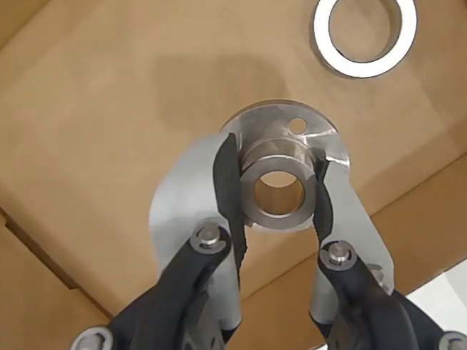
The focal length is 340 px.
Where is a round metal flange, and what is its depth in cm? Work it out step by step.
Location: (281, 135)
Edge pixels: (273, 100), (306, 226)
Apparent size = √((306 - 273)² + (226 - 100)²) = 130 px
Real size ≈ 4.9 cm
Depth = focal length · real size / apparent size = 340 · 4.9 / 130 = 12.8 cm
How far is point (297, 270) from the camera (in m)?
0.209
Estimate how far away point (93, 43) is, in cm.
17.7
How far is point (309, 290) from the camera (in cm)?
18.8
